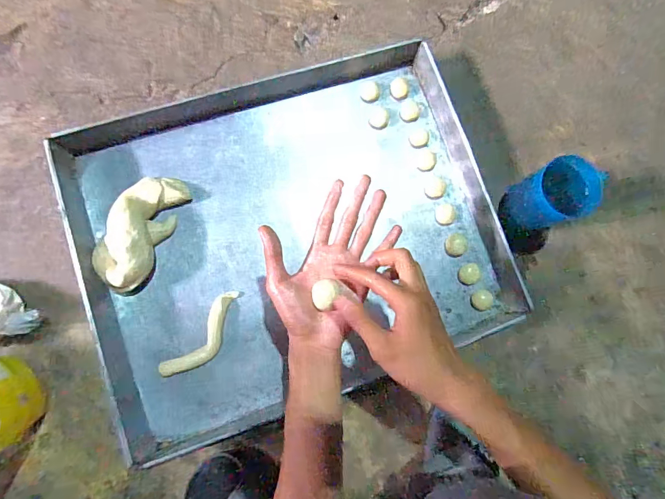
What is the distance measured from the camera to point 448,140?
0.562 m

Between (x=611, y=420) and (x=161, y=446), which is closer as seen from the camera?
(x=161, y=446)

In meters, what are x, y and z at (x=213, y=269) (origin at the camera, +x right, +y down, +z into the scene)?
(-0.159, 0.027, 0.538)

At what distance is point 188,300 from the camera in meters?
0.529

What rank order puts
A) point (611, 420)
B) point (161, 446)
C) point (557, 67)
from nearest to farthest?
point (161, 446), point (611, 420), point (557, 67)

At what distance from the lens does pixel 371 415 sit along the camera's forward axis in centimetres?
53.0

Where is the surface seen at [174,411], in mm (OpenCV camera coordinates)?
(-198, 204, 502)

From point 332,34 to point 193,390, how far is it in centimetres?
53.2

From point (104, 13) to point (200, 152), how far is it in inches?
8.96

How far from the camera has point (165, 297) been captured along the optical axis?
0.529 meters

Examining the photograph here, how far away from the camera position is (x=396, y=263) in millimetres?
386

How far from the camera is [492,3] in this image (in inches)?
23.61

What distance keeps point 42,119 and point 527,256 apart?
0.677m

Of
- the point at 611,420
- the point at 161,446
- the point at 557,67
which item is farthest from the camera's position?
the point at 557,67

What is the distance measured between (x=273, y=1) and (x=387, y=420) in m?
0.612

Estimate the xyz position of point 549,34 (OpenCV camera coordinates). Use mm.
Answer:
(339, -336, 598)

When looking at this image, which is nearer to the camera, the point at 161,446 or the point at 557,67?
the point at 161,446

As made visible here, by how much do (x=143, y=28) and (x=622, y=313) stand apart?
2.599ft

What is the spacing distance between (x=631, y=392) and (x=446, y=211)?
1.234ft

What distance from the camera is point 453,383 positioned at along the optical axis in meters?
0.337

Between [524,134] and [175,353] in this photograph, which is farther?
[524,134]

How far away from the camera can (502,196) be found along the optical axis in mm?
564

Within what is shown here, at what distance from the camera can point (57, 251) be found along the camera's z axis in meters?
0.520
